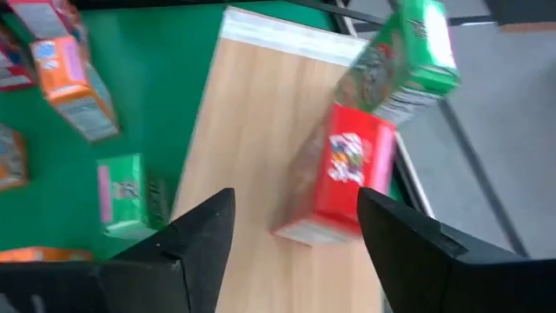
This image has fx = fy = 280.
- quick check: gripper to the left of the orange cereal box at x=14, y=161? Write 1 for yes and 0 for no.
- 0
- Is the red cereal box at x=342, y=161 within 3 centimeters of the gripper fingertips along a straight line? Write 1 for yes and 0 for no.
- 0
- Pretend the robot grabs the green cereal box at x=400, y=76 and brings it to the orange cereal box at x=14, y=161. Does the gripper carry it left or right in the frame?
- Left
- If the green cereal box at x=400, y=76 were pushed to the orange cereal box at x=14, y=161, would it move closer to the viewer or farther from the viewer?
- Farther
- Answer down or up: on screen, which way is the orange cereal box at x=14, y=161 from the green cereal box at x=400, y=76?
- Down
